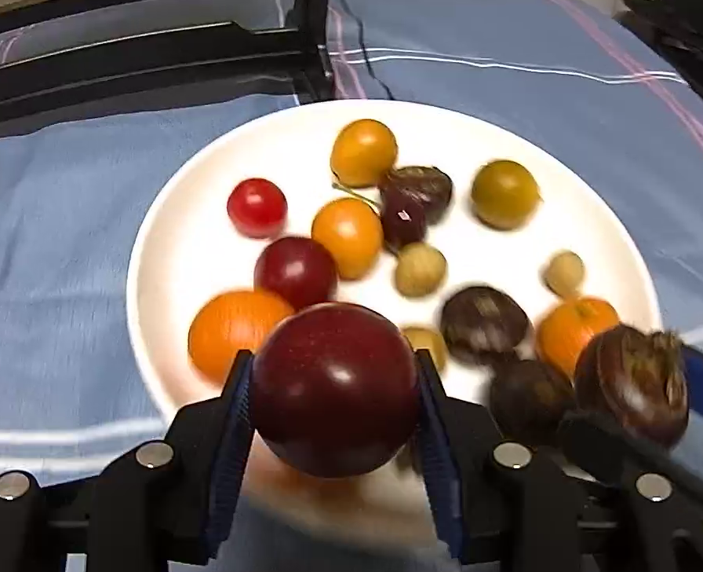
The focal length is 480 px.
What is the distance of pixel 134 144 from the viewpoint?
0.292m

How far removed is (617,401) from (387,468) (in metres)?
0.104

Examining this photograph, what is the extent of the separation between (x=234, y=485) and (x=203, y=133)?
272 mm

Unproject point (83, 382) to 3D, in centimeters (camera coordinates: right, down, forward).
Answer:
(-12.2, 4.7, 19.5)

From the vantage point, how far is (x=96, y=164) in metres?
0.276

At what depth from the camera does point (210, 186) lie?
0.243m

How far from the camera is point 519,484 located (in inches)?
2.86

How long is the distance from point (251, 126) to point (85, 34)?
0.867 feet

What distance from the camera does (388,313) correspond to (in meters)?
0.231

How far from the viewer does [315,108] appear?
0.278m

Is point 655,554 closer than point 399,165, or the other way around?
point 655,554

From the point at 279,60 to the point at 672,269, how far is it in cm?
30.8

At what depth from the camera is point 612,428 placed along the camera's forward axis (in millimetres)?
97

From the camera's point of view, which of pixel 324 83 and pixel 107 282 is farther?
pixel 324 83

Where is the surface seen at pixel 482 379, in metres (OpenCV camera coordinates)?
(0.060, 0.043, 0.215)

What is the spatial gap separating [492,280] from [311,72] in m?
0.183

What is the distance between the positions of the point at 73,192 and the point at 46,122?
88 millimetres

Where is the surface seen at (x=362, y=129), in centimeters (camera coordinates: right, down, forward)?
(0.7, -8.7, 26.0)

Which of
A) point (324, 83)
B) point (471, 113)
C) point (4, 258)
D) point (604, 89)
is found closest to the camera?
point (4, 258)

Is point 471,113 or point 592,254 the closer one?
point 592,254

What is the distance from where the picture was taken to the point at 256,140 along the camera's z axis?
0.862ft

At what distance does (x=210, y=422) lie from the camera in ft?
0.299

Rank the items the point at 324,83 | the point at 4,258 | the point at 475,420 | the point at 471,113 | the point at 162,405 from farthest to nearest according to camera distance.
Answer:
1. the point at 471,113
2. the point at 324,83
3. the point at 4,258
4. the point at 162,405
5. the point at 475,420
